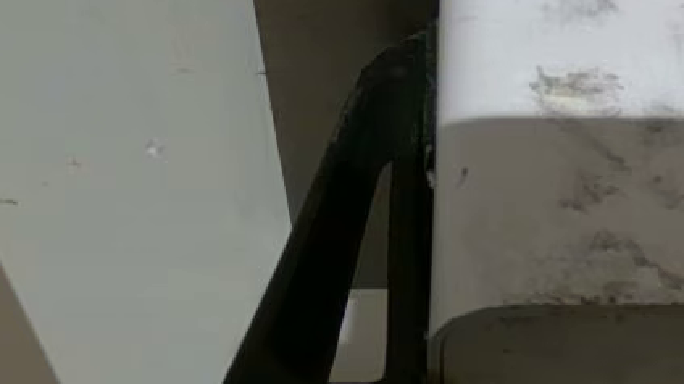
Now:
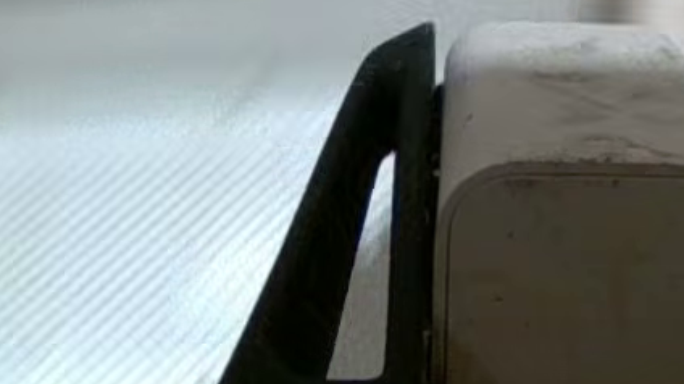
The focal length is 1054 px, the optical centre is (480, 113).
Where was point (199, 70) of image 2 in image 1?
hidden
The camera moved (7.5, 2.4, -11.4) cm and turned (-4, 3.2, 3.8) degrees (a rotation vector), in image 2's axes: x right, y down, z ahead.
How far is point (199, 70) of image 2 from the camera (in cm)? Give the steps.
In image 1: hidden, so can't triangulate
Estimated depth ≈ 32.2 cm
